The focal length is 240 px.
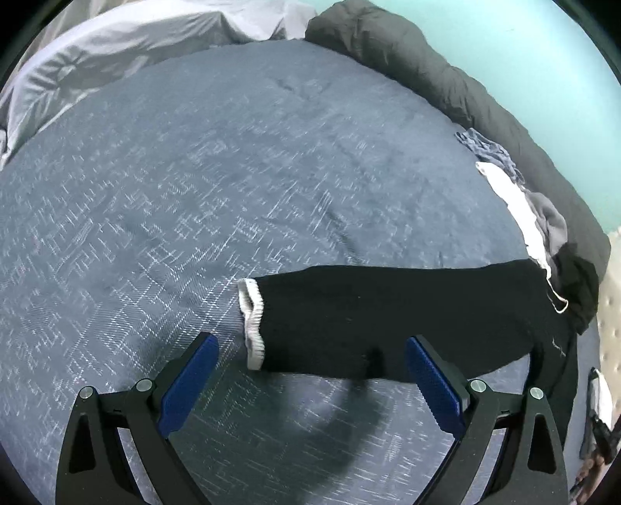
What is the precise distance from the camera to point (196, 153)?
0.610ft

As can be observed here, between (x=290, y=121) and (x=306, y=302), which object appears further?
(x=290, y=121)

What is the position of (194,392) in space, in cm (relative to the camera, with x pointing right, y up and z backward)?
(-4.7, -5.2, -7.8)

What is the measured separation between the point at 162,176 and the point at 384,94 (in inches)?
21.68

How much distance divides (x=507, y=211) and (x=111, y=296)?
68.4 centimetres

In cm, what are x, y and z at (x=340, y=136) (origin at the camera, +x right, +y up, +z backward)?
(3.9, 16.6, -28.0)

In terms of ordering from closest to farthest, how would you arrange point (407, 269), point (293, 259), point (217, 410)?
point (217, 410) < point (293, 259) < point (407, 269)

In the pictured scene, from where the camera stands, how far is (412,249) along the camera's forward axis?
0.740 ft

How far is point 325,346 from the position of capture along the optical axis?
0.149m

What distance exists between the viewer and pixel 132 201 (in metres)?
0.144

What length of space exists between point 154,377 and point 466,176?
0.569m

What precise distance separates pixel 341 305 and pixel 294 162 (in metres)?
0.146

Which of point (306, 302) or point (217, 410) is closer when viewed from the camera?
point (217, 410)

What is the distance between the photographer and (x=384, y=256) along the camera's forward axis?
206mm

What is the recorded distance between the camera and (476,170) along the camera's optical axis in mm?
454

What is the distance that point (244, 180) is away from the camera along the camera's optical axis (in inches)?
7.50

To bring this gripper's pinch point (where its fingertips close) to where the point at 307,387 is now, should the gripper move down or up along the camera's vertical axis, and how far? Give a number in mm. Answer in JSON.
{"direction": "down", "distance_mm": 43}

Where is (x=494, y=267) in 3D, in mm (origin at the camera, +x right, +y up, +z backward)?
(252, -5, -258)

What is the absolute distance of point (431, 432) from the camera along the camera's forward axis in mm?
146

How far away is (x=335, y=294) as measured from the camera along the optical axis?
16.5 centimetres

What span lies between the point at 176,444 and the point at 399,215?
28.0cm

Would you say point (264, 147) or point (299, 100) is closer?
point (264, 147)

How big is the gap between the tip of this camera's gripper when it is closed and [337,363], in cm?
4.0

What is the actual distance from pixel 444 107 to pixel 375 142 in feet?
1.746

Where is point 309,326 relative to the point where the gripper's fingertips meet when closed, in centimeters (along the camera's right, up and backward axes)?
(-0.1, -0.5, -1.9)

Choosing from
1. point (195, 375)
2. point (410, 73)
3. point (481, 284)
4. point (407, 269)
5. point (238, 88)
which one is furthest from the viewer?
point (410, 73)

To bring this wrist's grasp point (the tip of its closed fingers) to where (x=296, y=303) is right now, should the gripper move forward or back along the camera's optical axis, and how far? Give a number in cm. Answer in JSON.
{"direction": "forward", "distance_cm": 2.3}
